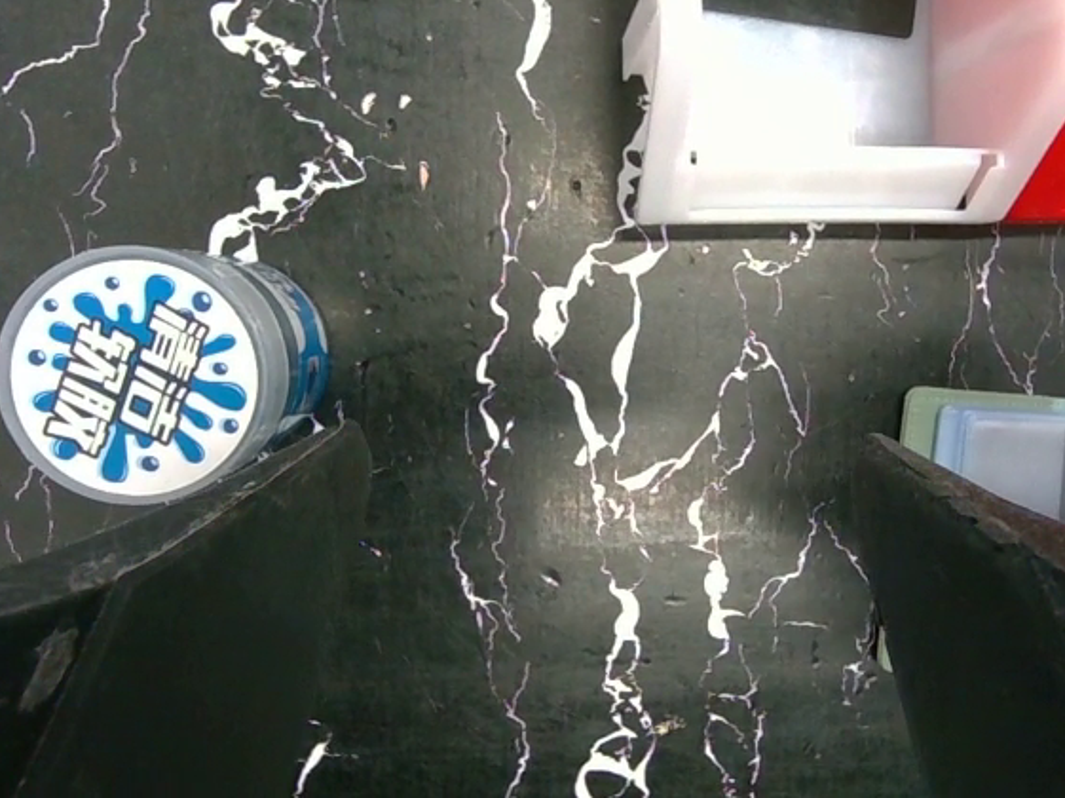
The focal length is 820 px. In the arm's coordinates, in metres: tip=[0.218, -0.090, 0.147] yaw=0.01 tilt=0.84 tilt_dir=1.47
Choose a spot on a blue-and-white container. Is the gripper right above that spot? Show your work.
Blue-and-white container: at (160, 356)
Where the gripper would land: (558, 386)
Offset right in the picture ≈ -0.102 m
Offset up in the picture ≈ 0.014 m
Picture right, in the arm's axes = (cos(yaw), sin(yaw)) = (cos(0.01), sin(0.01)) = (1.000, 0.010)
Picture up, in the arm's axes = (-sin(yaw), cos(yaw)) = (-0.010, 1.000)
Move = offset right × picture right + offset up × picture up = -0.102 × (1.000, 0.010) + 0.014 × (-0.010, 1.000) = (-0.102, 0.013) m
Goal = tip + move = (0.218, -0.090) + (-0.102, 0.013) = (0.116, -0.077) m
Length of the move = √((-0.102)² + 0.013²) = 0.103 m
Lined up (within 0.02 m)? 0.103 ≥ 0.02, so no
